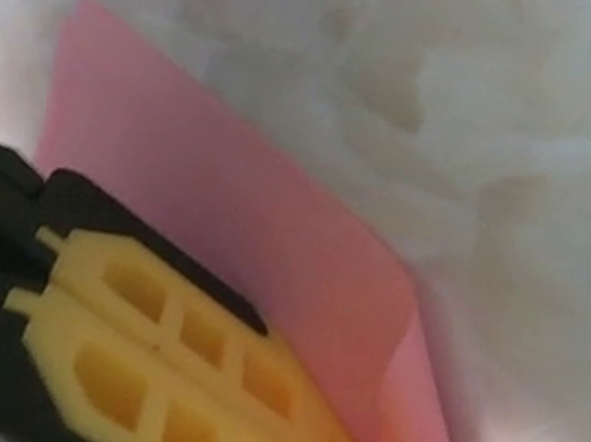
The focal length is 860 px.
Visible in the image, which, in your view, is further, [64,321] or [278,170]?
[278,170]

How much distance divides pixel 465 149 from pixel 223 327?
0.04 m

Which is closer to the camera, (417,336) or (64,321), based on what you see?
(64,321)

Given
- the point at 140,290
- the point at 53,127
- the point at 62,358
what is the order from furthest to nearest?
the point at 53,127 > the point at 140,290 > the point at 62,358

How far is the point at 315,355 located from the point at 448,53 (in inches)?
1.81

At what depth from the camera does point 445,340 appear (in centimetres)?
11.1

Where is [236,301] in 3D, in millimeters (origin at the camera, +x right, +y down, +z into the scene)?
(-9, 12, 127)

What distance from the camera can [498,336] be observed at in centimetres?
10.6

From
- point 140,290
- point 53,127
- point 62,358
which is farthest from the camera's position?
point 53,127

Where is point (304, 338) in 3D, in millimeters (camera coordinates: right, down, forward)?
(1, 18, 127)

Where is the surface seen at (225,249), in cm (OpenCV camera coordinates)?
(-1.1, 0.5, 13.8)

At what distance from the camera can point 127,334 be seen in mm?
99

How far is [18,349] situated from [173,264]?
3.8cm

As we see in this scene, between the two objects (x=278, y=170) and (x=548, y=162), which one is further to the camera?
(x=278, y=170)

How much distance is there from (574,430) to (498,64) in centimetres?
4.3

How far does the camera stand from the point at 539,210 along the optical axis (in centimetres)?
10.1

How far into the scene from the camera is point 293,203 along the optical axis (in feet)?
0.42

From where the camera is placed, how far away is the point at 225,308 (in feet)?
0.40

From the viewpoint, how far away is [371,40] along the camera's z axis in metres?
0.12

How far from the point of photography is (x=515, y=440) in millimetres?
105

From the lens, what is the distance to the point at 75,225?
0.11m

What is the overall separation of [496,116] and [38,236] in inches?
2.19
